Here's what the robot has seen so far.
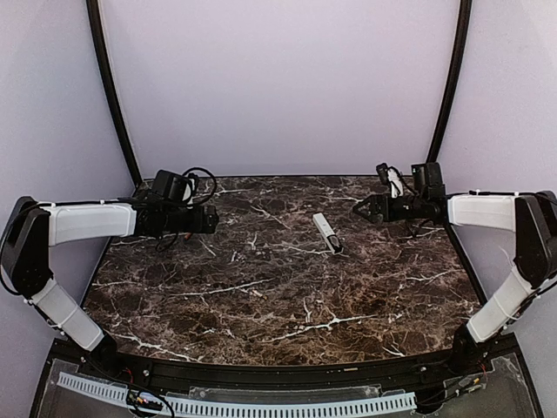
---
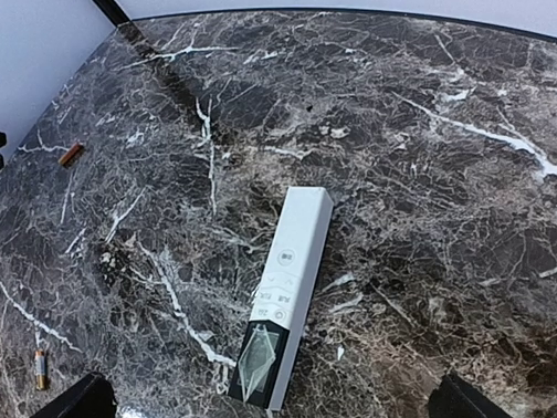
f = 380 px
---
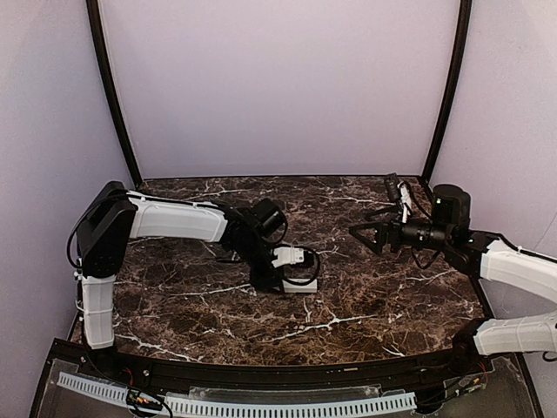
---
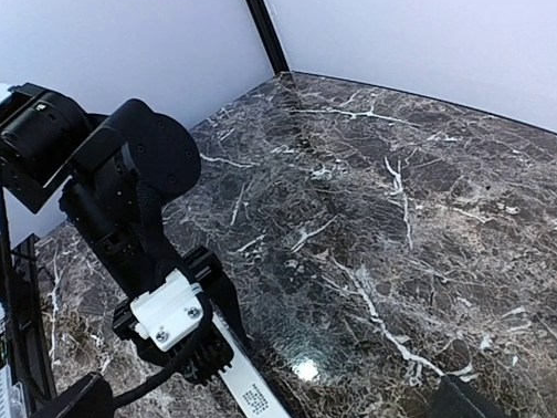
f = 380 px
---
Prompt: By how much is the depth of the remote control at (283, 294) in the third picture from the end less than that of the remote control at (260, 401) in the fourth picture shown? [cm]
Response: 4.9 cm

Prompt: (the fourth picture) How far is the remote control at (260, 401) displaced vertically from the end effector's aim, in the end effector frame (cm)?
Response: Down: 17.7 cm

